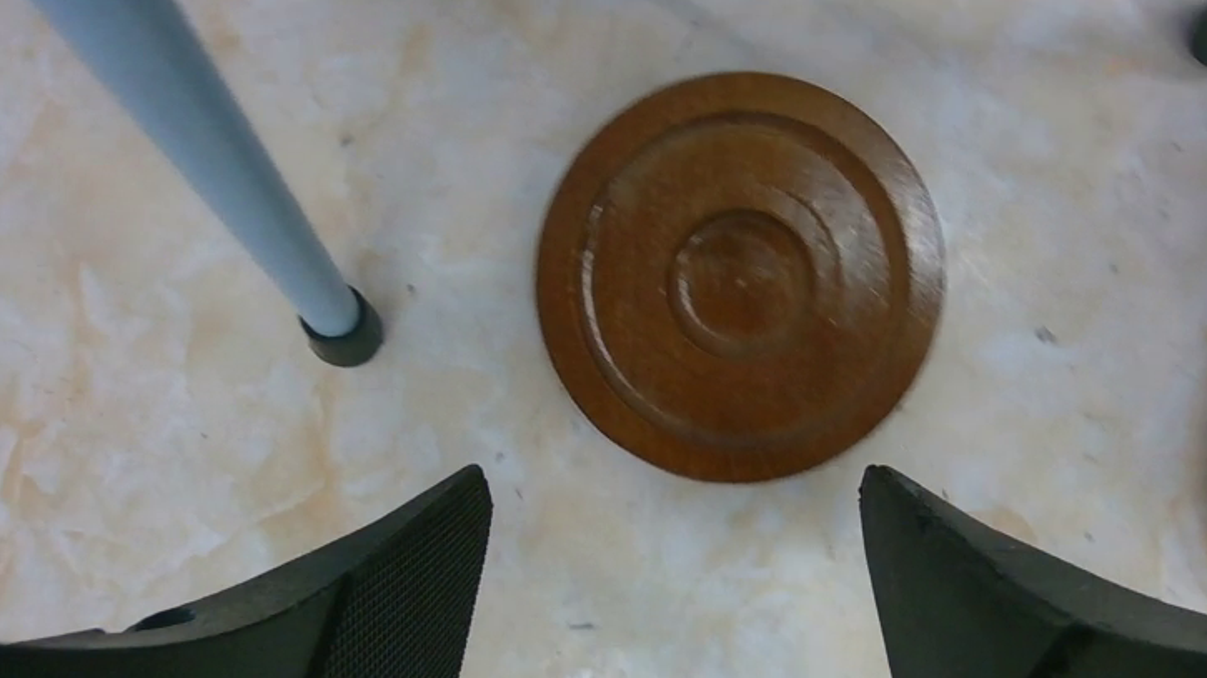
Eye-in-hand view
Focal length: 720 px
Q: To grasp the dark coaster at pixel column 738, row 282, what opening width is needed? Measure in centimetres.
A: Around 11.0 centimeters, I'd say.
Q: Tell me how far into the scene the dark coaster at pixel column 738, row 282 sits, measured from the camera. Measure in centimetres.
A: Close to 19.6 centimeters.
